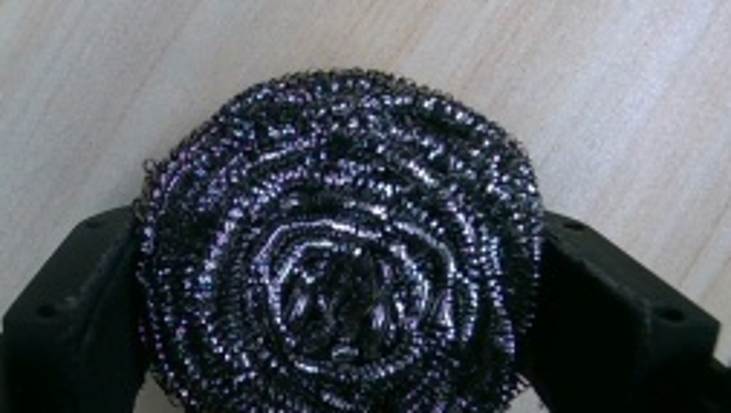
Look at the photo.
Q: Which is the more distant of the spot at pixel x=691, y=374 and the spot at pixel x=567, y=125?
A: the spot at pixel x=567, y=125
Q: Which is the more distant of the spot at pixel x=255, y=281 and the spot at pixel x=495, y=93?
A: the spot at pixel x=495, y=93
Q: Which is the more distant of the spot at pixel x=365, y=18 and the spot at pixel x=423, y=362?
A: the spot at pixel x=365, y=18
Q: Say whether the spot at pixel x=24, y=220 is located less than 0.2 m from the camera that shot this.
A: yes
